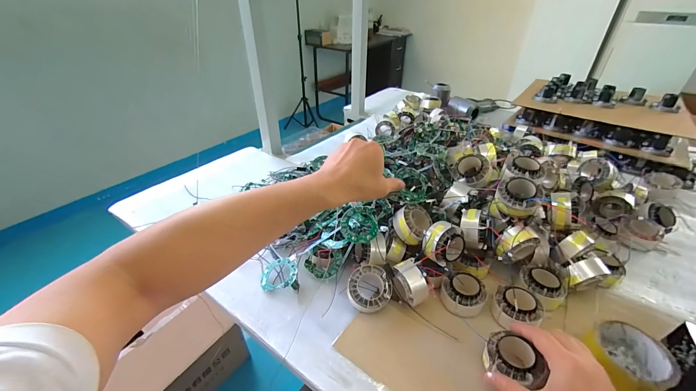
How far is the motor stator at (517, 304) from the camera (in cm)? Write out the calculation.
Edge pixels: (490, 307), (543, 308)
Actual span ≈ 8.0 cm
Apparent span = √((543 - 490)² + (308 - 307)²) = 53 px
Focal length ≈ 300 px
Depth = focal length × actual span / apparent span = 300 × 8.0 / 53 = 45.3 cm
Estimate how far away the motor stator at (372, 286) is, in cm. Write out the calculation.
Edge pixels: (369, 264), (369, 313)
Actual span ≈ 7.6 cm
Apparent span = 313 - 264 = 49 px
Depth = focal length × actual span / apparent span = 300 × 7.6 / 49 = 46.5 cm
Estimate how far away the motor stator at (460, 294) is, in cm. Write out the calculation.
Edge pixels: (439, 294), (487, 294)
Actual span ≈ 7.5 cm
Apparent span = 487 - 439 = 48 px
Depth = focal length × actual span / apparent span = 300 × 7.5 / 48 = 46.9 cm
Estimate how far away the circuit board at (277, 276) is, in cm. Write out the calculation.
Edge pixels: (261, 274), (297, 274)
Actual span ≈ 6.1 cm
Apparent span = 297 - 261 = 36 px
Depth = focal length × actual span / apparent span = 300 × 6.1 / 36 = 50.8 cm
